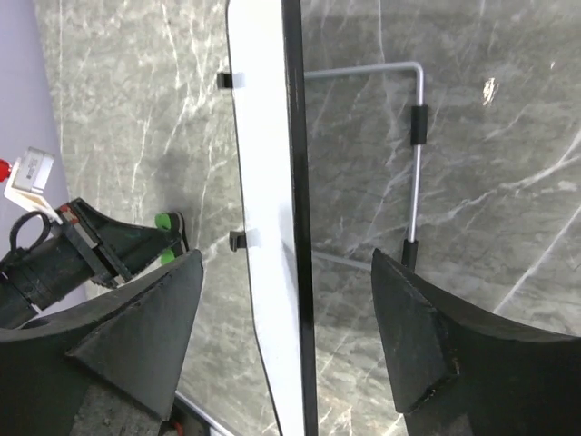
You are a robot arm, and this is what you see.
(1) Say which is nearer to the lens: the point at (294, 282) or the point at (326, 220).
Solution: point at (294, 282)
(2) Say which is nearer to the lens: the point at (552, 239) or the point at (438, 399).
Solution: point at (438, 399)
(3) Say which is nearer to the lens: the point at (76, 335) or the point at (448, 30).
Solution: point at (76, 335)
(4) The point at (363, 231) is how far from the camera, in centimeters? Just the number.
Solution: 28.9
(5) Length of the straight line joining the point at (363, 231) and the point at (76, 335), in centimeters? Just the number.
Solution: 24.2
